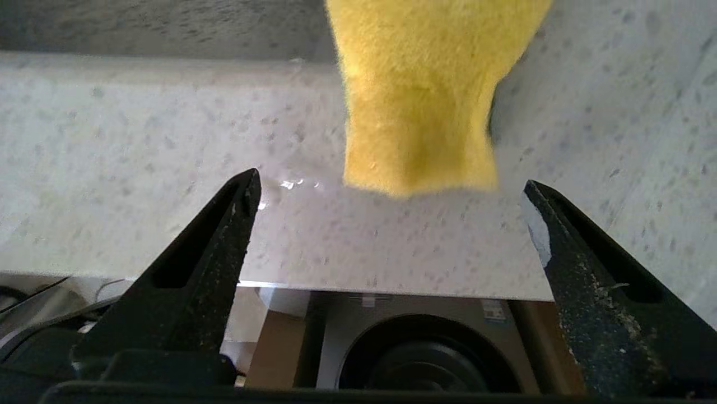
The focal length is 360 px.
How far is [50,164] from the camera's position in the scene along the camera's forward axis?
0.144m

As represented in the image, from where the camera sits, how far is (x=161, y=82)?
126mm

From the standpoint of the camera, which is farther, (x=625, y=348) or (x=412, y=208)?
(x=412, y=208)

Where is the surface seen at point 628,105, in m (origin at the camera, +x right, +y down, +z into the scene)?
(0.089, -0.031, 0.117)

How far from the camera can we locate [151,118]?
0.132 meters

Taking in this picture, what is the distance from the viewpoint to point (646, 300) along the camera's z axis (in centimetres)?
7.6

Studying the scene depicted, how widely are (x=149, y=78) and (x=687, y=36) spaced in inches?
6.74

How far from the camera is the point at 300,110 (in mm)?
127

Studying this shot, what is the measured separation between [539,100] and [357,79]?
6.6 centimetres

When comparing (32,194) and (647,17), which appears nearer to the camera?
(647,17)

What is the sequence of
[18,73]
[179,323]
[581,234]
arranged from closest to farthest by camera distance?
[179,323] < [581,234] < [18,73]

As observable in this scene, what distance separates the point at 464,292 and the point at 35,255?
0.674ft

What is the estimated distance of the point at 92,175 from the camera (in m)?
0.145

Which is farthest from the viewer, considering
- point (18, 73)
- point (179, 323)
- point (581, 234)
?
point (18, 73)

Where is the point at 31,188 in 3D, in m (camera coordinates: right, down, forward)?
(-0.138, -0.005, 0.151)

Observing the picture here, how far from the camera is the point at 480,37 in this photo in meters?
0.086

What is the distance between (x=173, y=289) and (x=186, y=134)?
78mm

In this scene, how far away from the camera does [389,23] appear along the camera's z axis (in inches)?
3.26

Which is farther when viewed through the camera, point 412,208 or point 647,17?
point 412,208

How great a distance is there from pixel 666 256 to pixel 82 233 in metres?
0.230

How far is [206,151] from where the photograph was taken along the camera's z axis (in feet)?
0.452

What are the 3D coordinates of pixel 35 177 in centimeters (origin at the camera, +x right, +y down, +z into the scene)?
(-13.3, -0.9, 14.7)

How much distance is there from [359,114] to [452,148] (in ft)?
0.100
